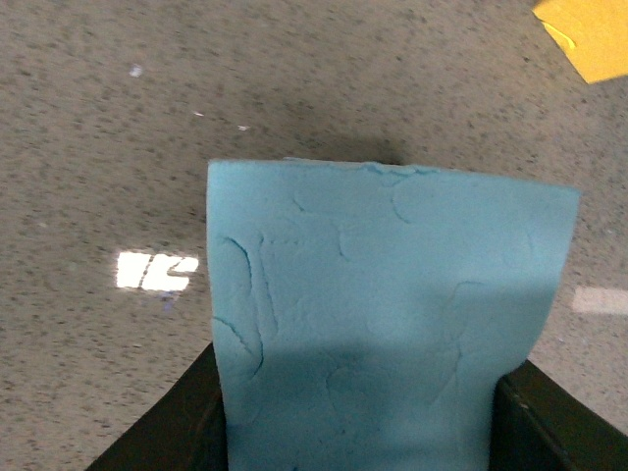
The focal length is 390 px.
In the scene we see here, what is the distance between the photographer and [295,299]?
65 millimetres

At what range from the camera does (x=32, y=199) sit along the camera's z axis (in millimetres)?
183

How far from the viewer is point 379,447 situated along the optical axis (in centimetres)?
7.0

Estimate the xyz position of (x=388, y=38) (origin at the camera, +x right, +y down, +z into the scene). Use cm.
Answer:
(3.9, -10.7, 20.5)

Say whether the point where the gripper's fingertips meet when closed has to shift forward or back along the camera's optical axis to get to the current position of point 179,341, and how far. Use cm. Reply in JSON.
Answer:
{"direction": "forward", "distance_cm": 10.6}

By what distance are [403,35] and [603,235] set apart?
0.175m

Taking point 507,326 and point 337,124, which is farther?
point 337,124

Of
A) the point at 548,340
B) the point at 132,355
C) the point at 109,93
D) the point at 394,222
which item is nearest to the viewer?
the point at 394,222

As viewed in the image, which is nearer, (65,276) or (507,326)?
(507,326)

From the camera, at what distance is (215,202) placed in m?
0.063

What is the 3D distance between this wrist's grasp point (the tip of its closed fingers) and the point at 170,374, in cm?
14.6

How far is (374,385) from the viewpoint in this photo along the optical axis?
0.068 metres

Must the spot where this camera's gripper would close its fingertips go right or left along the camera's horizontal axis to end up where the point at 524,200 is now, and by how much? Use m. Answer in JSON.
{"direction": "right", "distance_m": 0.028}

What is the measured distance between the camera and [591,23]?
0.195 meters

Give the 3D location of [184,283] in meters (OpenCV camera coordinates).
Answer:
(-0.067, 0.022, 0.204)

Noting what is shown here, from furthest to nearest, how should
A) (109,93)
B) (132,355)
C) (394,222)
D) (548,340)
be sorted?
(548,340) > (132,355) > (109,93) > (394,222)

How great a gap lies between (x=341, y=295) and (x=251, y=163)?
0.086 ft

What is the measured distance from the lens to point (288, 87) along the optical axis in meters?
0.199

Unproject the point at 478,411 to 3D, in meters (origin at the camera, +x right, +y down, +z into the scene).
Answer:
(0.030, 0.031, 0.072)

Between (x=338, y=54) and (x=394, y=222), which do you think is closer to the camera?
(x=394, y=222)

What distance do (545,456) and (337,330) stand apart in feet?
0.123

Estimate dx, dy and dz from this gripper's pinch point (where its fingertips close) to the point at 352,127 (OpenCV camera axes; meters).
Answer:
(0.012, -0.082, 0.106)

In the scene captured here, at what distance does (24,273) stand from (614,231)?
0.336 metres

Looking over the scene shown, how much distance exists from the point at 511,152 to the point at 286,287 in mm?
210

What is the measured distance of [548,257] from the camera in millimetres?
69

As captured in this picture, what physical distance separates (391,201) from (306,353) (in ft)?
0.096

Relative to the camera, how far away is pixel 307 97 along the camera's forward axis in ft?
0.661
